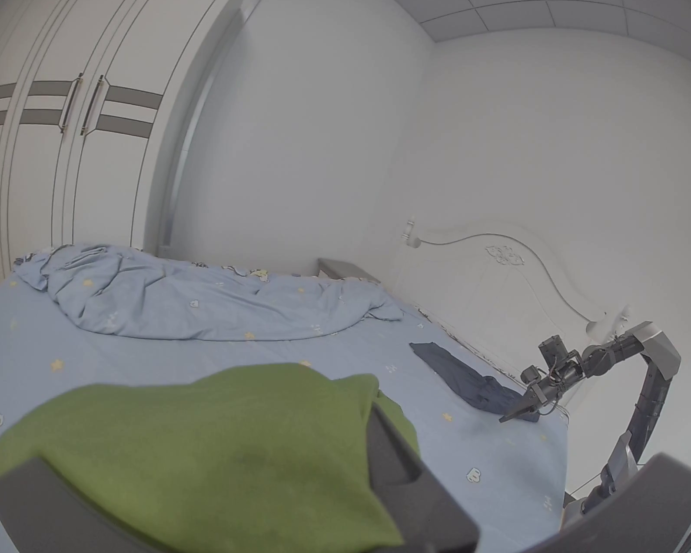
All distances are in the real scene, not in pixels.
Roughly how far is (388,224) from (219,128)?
1415 mm

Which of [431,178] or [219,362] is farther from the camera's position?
[431,178]

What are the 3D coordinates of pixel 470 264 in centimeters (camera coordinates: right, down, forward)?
(73.3, -7.4, 122.1)

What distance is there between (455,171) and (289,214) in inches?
48.16

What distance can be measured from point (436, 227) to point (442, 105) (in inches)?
41.32

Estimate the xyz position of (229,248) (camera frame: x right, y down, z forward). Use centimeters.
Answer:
(-82.1, -20.5, 148.6)

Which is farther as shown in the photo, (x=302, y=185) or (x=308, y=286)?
(x=302, y=185)

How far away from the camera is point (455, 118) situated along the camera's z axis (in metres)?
1.361

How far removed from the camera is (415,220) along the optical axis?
1.600m

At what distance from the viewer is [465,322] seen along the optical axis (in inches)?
47.34

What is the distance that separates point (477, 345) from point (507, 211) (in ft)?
2.559

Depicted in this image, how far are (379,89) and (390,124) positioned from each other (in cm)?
30.9

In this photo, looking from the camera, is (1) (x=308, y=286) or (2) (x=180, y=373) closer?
(2) (x=180, y=373)

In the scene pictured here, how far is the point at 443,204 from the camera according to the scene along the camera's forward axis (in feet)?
4.653

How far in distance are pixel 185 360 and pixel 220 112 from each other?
141.7 cm

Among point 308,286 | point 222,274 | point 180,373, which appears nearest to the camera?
point 180,373

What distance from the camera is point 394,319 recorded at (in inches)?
45.31

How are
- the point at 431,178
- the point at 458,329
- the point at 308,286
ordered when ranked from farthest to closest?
1. the point at 431,178
2. the point at 458,329
3. the point at 308,286

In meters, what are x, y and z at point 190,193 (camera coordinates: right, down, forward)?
(-0.972, -0.528, 1.197)

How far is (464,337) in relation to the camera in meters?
1.193

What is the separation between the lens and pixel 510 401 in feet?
2.164

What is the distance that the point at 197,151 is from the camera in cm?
111.5

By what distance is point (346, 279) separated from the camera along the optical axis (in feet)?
4.825
